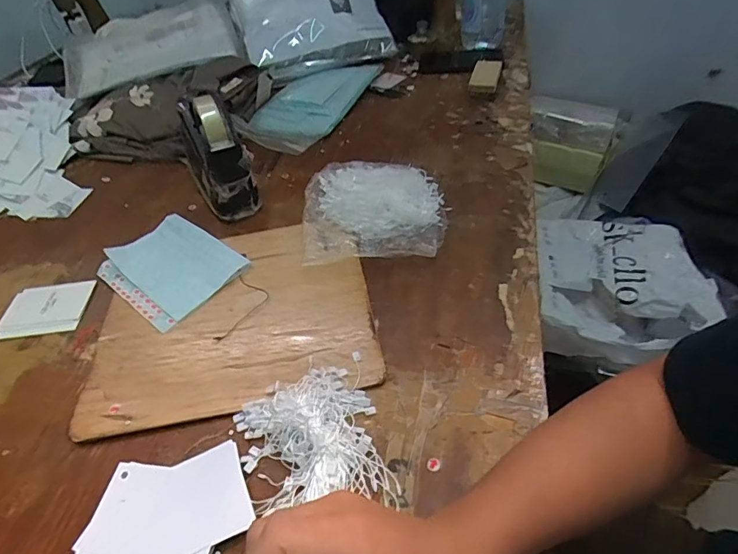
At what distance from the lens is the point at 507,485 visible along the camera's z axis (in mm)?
312

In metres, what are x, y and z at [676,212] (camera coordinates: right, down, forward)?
(0.656, -0.139, 1.008)

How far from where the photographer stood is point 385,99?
32.92 inches

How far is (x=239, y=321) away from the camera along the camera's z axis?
0.489 m

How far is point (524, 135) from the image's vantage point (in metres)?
0.700

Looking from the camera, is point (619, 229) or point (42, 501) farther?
point (619, 229)

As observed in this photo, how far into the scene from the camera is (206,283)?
1.718ft

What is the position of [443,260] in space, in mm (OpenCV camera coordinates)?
(83, -18, 524)

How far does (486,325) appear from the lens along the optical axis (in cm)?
46.5

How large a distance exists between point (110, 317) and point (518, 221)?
0.484m

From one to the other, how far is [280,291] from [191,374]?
0.411 feet

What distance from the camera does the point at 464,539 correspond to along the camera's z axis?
27.2cm

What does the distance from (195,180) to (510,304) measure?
1.578ft

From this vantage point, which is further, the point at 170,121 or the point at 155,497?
the point at 170,121

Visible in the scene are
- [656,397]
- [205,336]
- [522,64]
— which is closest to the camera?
[656,397]

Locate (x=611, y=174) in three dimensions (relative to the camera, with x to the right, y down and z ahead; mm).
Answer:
(591, -250, 1147)

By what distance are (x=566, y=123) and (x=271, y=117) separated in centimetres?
74.4

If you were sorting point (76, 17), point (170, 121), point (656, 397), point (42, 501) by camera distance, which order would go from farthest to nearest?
point (76, 17), point (170, 121), point (42, 501), point (656, 397)

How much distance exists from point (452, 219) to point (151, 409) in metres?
0.387

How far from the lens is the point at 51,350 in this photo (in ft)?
1.593

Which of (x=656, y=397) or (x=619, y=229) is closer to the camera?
(x=656, y=397)

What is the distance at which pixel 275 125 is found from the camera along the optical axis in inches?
29.60

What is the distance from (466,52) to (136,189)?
67.9 centimetres
